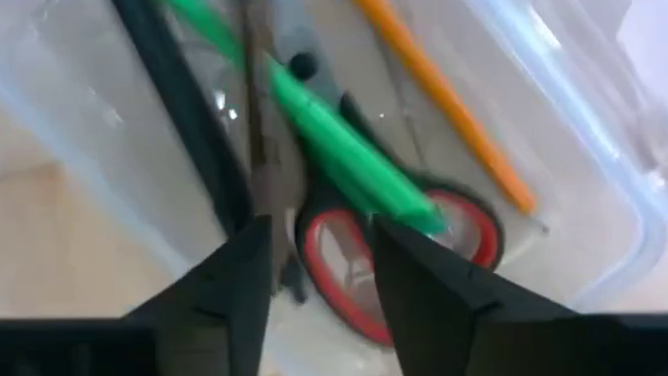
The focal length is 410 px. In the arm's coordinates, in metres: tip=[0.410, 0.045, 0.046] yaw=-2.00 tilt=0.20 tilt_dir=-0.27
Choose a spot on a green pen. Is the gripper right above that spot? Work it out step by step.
Green pen: at (381, 191)
Going straight down, the gripper lands at: (325, 203)
Error right in the picture ≈ 0.017 m
Error up in the picture ≈ 0.008 m
Picture right, in the arm's axes = (cos(yaw), sin(yaw)) = (cos(-2.00), sin(-2.00)) = (-0.416, -0.909)
Picture up, in the arm's axes = (-sin(yaw), cos(yaw)) = (0.909, -0.416)
Move = error right * picture right + error up * picture up = 0.017 * (-0.416, -0.909) + 0.008 * (0.909, -0.416) = (0.000, -0.019) m
Goal = tip + move = (0.410, 0.045) + (0.000, -0.019) = (0.410, 0.026) m
Length of the move = sqrt(0.000^2 + (-0.019)^2) = 0.019 m
Lined up (within 0.02 m)? 0.019 < 0.02, so yes
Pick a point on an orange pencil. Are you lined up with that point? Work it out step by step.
Orange pencil: at (463, 125)
Going straight down, the gripper lands at: (325, 203)
Error right in the picture ≈ 0.052 m
Error up in the picture ≈ 0.028 m
Picture right, in the arm's axes = (cos(yaw), sin(yaw)) = (cos(-2.00), sin(-2.00)) = (-0.416, -0.909)
Picture up, in the arm's axes = (-sin(yaw), cos(yaw)) = (0.909, -0.416)
Move = error right * picture right + error up * picture up = 0.052 * (-0.416, -0.909) + 0.028 * (0.909, -0.416) = (0.004, -0.059) m
Goal = tip + move = (0.410, 0.045) + (0.004, -0.059) = (0.414, -0.014) m
Length of the move = sqrt(0.004^2 + (-0.059)^2) = 0.059 m
Lined up (within 0.02 m)? 0.059 >= 0.02, so no
